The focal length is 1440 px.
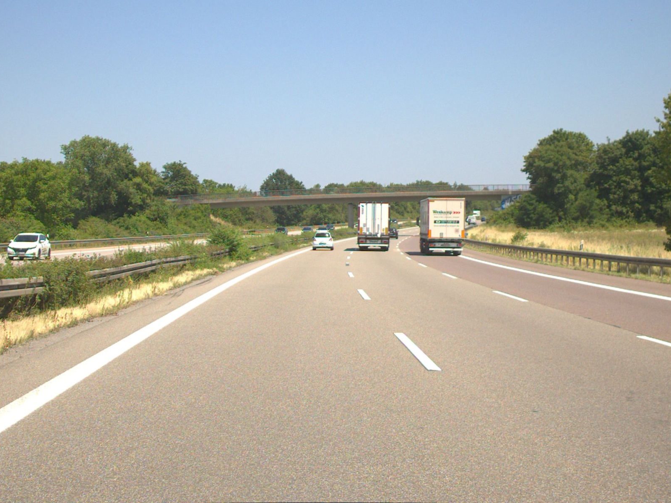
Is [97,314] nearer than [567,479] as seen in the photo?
No

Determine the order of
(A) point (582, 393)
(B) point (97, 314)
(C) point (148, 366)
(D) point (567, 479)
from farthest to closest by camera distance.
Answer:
(B) point (97, 314) → (C) point (148, 366) → (A) point (582, 393) → (D) point (567, 479)

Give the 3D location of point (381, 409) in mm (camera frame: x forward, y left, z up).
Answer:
(12672, -409, -1381)

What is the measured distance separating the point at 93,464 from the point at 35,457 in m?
0.55

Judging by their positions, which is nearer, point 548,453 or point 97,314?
point 548,453

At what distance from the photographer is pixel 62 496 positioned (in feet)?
27.7

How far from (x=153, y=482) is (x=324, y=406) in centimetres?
401

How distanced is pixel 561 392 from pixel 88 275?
54.9ft

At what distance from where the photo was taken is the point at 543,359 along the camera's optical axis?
18.2 metres

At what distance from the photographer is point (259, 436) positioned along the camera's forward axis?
10982 mm

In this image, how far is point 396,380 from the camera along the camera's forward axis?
49.7 feet

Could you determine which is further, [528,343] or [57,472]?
[528,343]

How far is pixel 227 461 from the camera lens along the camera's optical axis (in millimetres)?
9723

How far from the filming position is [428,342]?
806 inches

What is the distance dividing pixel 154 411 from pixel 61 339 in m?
8.78

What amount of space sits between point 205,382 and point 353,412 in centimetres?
277

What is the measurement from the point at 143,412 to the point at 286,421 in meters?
1.37

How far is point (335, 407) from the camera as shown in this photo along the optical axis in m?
12.7

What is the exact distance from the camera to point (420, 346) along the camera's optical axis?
19908mm

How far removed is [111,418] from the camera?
11.8 meters

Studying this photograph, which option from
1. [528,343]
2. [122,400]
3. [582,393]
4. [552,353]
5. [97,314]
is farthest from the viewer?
[97,314]

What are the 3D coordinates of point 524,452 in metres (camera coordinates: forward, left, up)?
(10.28, -1.35, -1.42)

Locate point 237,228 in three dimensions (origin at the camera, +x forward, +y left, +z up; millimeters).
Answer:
(76954, 5231, 1217)
